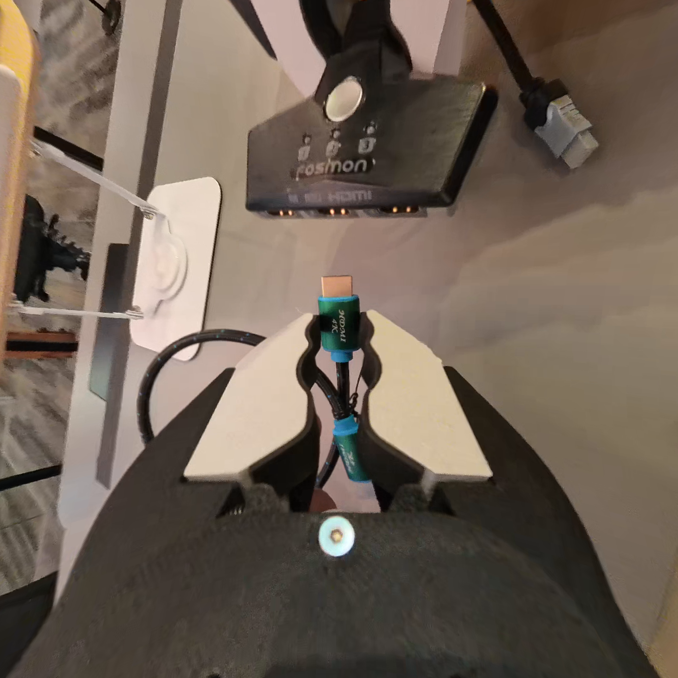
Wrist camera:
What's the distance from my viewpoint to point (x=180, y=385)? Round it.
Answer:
Around 36 centimetres.
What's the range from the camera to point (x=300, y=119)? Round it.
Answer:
Somewhere near 11 centimetres.
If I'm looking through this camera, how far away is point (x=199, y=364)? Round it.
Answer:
Its depth is about 35 centimetres.
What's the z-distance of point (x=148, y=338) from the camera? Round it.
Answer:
Point (x=148, y=338) sits about 40 centimetres away.
